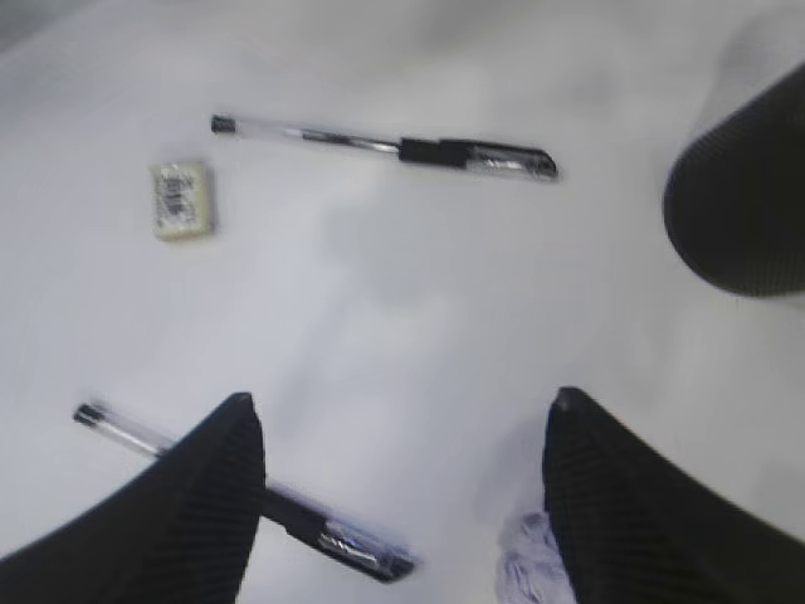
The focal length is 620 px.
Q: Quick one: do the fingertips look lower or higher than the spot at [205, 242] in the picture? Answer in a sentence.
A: The fingertips are lower in the picture.
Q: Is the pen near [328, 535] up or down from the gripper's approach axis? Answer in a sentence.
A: Move the gripper down.
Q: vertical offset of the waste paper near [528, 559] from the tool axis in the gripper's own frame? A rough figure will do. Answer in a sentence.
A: Shift 11 centimetres down.
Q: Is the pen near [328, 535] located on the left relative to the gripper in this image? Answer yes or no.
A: Yes
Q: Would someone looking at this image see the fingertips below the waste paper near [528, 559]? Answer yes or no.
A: No.
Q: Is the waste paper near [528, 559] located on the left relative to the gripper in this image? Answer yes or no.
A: No
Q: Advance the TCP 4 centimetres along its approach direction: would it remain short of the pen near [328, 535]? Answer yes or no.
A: Yes
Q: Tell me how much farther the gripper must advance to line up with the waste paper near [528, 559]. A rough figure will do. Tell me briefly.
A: Close to 6 centimetres.
